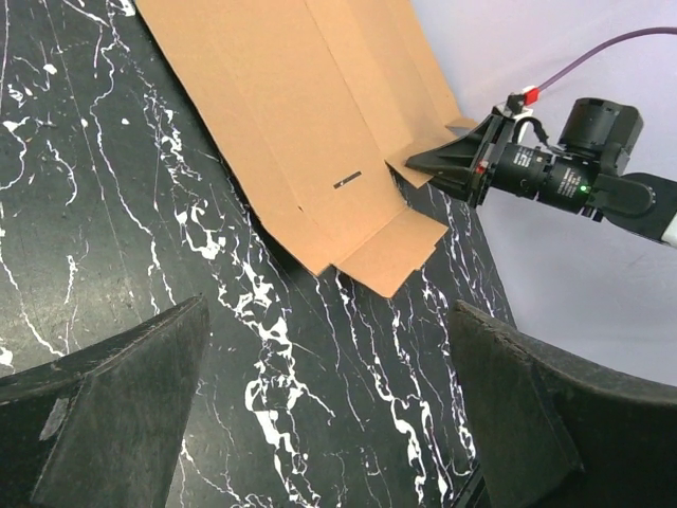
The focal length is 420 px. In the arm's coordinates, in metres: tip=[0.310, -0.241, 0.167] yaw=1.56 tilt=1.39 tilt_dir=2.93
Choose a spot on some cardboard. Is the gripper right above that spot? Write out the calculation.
Cardboard: pixel (313, 92)
Spot straight below the gripper: (138, 362)
Gap right in the image ≈ 0.122 m
Gap up in the image ≈ 0.302 m
Image right, in the arm's axes = (cos(yaw), sin(yaw)) = (cos(1.56), sin(1.56)) = (0.011, 1.000)
Image up, in the arm's axes = (-sin(yaw), cos(yaw)) = (-1.000, 0.011)
Move = gap right × image right + gap up × image up = 0.122 × (0.011, 1.000) + 0.302 × (-1.000, 0.011) = (-0.301, 0.125) m
Target = tip + move = (0.310, -0.241) + (-0.301, 0.125) = (0.009, -0.116) m
Distance to move = √((-0.301)² + 0.125²) = 0.326 m
Lined up (within 0.02 m)? 0.326 ≥ 0.02, so no
